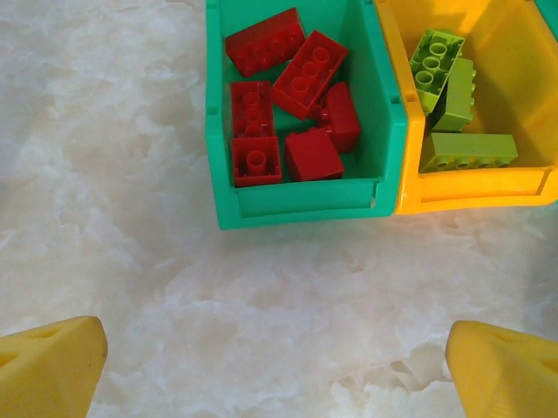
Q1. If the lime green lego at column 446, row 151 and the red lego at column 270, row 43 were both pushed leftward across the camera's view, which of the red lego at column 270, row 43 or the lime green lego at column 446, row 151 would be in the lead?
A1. the red lego

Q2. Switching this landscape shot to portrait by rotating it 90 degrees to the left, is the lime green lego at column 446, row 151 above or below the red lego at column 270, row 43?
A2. above

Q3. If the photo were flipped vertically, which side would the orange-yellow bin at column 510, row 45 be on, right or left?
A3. right

